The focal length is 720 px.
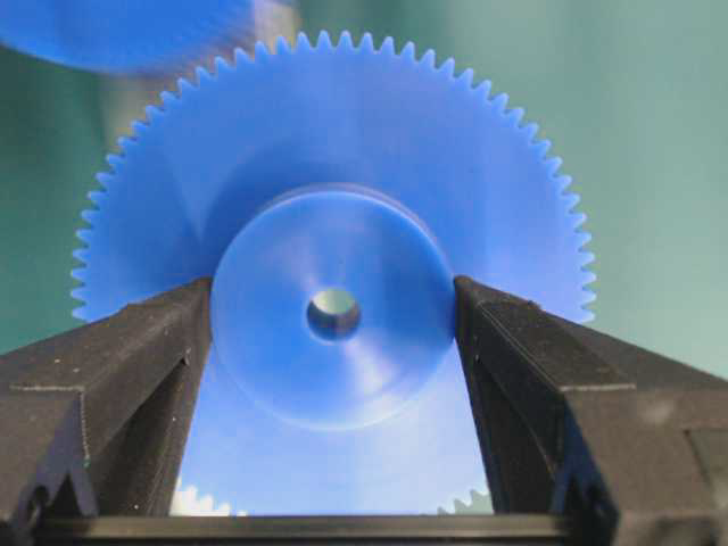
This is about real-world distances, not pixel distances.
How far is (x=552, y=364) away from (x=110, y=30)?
0.615ft

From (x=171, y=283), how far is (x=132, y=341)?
0.155 feet

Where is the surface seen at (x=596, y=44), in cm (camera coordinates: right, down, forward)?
(9.1, -8.3, 26.7)

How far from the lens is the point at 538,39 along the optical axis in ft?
0.880

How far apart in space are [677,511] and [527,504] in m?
0.045

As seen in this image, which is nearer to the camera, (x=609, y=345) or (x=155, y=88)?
(x=609, y=345)

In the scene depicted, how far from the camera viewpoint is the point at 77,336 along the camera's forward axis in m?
0.121

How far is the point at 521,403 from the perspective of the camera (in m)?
0.112

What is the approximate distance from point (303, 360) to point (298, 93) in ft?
0.194

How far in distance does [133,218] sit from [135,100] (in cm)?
13.0

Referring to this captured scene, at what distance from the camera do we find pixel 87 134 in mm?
282

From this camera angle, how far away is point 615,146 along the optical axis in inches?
10.62

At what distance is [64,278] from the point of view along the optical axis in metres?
0.287

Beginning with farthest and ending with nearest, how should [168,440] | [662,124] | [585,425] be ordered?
[662,124] > [168,440] > [585,425]

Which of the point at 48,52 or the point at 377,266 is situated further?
the point at 48,52

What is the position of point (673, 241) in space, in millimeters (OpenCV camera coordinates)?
(122, -10, 271)

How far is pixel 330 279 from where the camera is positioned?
0.517 feet

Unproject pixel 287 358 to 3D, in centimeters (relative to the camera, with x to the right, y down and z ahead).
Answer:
(-1.4, 2.0, 16.1)

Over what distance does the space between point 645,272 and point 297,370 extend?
16.7cm

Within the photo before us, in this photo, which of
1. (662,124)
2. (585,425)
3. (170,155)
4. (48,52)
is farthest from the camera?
(662,124)

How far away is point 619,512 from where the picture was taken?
0.077 metres

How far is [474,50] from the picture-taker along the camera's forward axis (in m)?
0.270
